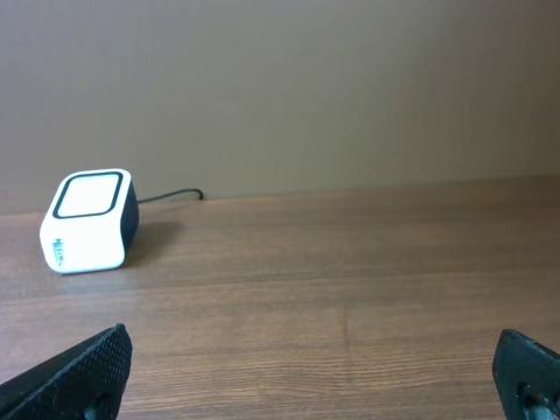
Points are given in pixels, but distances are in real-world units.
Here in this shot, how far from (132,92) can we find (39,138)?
0.163m

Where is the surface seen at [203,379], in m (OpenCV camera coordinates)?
(-0.061, 0.137, 0.310)

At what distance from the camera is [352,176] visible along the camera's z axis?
0.621 metres

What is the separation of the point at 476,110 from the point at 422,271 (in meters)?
0.315

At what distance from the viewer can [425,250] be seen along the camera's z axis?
0.449m

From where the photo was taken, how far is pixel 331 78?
552 millimetres

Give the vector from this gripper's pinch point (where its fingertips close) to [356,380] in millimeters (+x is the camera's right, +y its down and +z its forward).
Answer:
(52, 100, 199)

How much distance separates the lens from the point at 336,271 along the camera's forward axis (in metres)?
0.426

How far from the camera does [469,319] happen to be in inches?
13.33

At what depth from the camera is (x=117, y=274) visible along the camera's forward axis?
459 millimetres

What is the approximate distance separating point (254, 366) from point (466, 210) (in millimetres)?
385

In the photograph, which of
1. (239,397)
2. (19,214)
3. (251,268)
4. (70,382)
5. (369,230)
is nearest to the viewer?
(70,382)

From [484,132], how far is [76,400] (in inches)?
25.60

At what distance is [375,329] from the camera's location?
0.340 meters

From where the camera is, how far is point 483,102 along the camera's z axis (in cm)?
56.4

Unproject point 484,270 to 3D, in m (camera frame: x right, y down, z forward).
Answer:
(0.229, 0.067, 0.403)

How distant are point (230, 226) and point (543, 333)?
1.275 ft

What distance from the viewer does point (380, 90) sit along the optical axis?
0.558 metres

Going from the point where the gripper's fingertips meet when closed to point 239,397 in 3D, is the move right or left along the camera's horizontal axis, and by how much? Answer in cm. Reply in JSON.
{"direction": "left", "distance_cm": 3.8}

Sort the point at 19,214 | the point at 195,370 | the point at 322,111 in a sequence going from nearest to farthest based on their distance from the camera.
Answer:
the point at 195,370
the point at 322,111
the point at 19,214

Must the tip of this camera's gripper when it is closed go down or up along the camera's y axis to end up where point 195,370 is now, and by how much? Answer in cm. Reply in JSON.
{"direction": "down", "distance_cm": 9.8}

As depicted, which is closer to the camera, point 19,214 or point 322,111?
point 322,111

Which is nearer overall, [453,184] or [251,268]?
[251,268]

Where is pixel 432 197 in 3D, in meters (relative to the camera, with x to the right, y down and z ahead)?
(0.240, -0.019, 0.575)

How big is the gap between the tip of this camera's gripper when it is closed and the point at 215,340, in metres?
0.276

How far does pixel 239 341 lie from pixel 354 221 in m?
0.253

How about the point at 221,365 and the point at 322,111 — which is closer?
the point at 221,365
